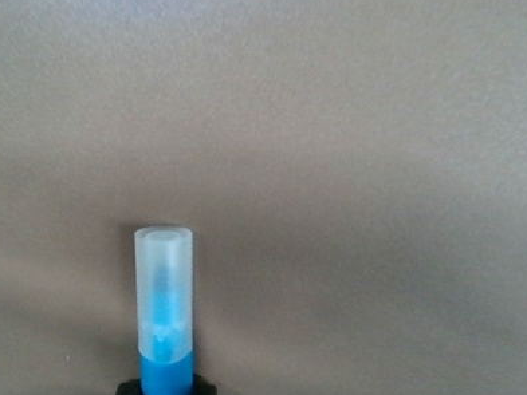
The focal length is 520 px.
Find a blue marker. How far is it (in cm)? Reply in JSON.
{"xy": [164, 248], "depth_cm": 13.4}
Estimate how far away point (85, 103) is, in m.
0.137
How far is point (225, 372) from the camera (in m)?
0.157
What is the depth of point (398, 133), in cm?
13.8
